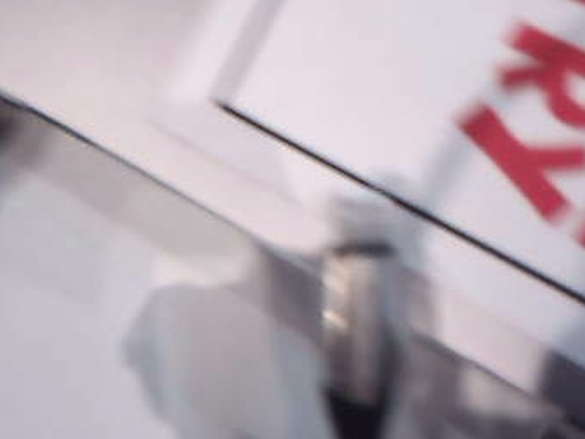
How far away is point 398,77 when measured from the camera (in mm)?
106

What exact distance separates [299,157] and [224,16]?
0.02 meters

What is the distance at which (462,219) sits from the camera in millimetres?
103

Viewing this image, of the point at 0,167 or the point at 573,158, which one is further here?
the point at 0,167

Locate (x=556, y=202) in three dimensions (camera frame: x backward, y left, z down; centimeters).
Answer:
(-9.9, -3.3, -0.2)

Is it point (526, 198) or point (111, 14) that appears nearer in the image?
point (526, 198)

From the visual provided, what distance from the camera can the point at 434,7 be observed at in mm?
104

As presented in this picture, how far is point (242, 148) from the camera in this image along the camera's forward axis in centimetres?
11.4

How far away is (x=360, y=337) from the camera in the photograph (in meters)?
0.11

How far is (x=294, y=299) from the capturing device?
13.2 centimetres

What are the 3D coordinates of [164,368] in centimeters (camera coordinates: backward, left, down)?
(-14.0, 2.2, 2.6)

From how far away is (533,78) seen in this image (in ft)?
0.33

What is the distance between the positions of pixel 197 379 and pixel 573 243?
6.9 centimetres

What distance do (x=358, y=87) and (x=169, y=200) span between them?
0.05m

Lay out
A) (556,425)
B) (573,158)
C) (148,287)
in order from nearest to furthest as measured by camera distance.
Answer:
(573,158), (556,425), (148,287)

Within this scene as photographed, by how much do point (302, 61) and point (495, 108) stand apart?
2.8cm

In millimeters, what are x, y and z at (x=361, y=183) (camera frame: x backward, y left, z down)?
(-108, -10, -5)

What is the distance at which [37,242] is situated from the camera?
0.15 meters

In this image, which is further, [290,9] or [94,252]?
[94,252]

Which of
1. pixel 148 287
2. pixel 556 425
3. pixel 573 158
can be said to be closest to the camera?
pixel 573 158

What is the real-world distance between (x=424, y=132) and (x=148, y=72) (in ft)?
0.14

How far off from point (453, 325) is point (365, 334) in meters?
0.01

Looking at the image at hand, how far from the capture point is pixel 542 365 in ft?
0.33
